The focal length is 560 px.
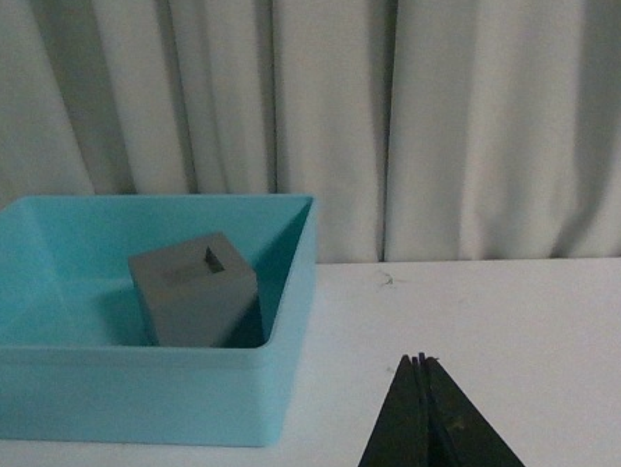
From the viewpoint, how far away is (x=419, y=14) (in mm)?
476

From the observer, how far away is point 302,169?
0.575 metres

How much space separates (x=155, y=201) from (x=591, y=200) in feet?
1.522

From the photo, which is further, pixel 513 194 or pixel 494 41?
pixel 513 194

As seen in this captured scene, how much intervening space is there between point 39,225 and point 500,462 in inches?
24.98

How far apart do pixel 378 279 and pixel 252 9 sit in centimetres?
30.0

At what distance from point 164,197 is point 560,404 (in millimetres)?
421

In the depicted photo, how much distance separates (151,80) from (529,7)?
0.351 metres

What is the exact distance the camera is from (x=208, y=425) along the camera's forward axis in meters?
0.410

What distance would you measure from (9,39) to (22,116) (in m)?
0.074

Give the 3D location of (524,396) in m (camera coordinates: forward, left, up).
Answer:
(0.448, -0.179, -0.136)

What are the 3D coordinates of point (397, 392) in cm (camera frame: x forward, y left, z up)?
(8.5, -1.4, -2.5)

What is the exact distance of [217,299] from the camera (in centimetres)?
47.1

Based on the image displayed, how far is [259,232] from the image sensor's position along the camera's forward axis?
0.582 metres

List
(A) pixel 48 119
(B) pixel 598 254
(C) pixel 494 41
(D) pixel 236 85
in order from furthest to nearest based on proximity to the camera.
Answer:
(B) pixel 598 254 > (A) pixel 48 119 > (D) pixel 236 85 > (C) pixel 494 41

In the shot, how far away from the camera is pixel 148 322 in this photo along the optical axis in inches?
18.97

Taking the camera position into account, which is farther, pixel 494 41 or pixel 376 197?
pixel 376 197

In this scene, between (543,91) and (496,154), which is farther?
(496,154)

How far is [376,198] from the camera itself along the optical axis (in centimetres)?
60.1

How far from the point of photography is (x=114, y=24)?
498 mm

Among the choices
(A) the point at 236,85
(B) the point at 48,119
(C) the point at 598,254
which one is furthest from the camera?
(C) the point at 598,254

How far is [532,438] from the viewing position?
1.350 feet

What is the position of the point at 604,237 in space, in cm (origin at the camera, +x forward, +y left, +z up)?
(60.5, -33.4, -0.5)
